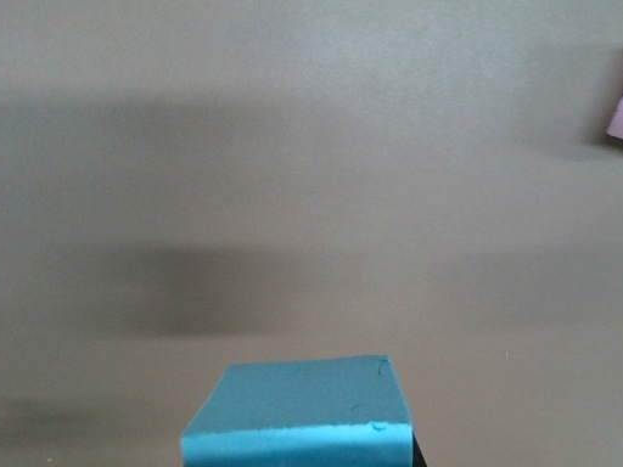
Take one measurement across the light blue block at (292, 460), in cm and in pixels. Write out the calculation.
Actual size ≈ 5.7 cm
Edges: (184, 460), (411, 460)
Apparent size = 411 - 184 = 227 px
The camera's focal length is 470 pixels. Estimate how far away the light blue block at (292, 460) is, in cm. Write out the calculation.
Depth = focal length * actual size / apparent size = 470 * 5.7 / 227 = 11.8 cm
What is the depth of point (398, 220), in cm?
34.6
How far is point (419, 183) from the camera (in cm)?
33.7
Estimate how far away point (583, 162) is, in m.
0.342
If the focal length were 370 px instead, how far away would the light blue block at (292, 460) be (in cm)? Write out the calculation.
Depth = focal length * actual size / apparent size = 370 * 5.7 / 227 = 9.3 cm
